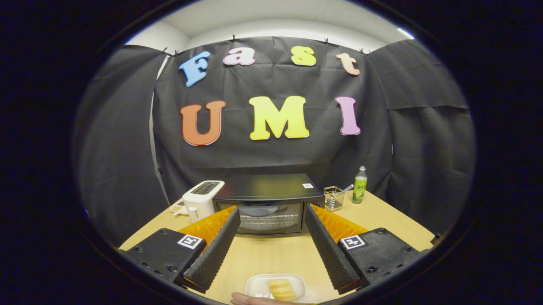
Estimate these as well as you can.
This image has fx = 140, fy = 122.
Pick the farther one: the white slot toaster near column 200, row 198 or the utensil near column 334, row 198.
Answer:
The utensil
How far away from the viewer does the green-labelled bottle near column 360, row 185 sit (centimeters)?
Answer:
54.0 cm
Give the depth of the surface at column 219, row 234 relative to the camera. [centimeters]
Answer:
8.6 cm
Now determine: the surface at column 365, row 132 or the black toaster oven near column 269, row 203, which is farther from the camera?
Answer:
The surface at column 365, row 132
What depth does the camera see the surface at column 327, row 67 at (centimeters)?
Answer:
80.4 cm
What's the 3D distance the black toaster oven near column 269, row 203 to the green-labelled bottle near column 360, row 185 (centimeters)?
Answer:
44.5 cm
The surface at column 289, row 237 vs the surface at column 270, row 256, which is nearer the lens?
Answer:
The surface at column 270, row 256
